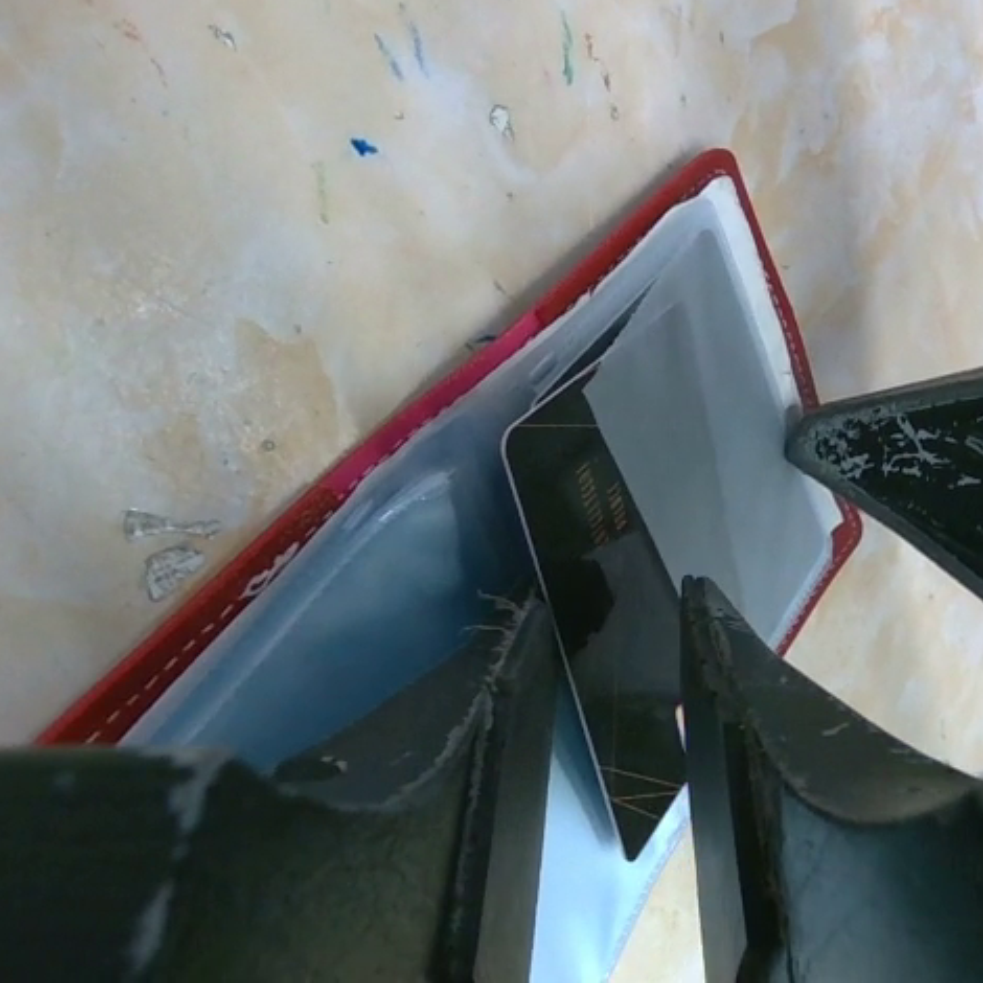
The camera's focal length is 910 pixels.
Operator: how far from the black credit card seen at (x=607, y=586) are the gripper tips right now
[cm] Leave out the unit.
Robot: 0.6
